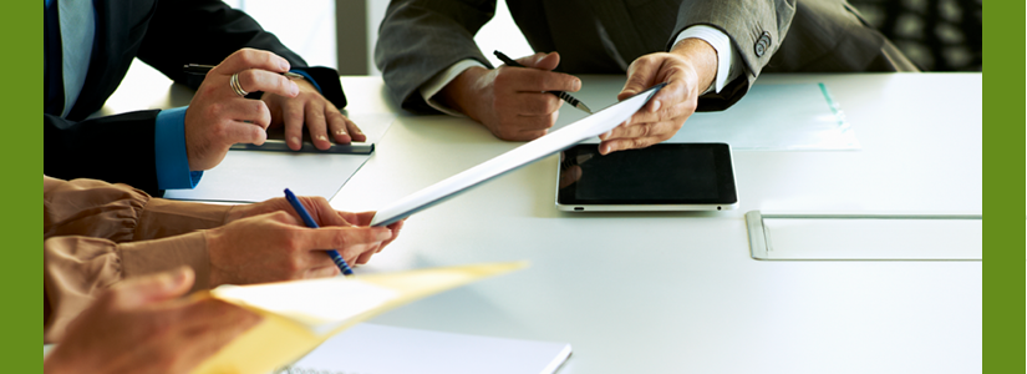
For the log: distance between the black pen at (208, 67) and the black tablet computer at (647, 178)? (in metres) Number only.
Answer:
0.62
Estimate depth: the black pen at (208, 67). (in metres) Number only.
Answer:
1.33
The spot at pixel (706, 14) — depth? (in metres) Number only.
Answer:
1.43
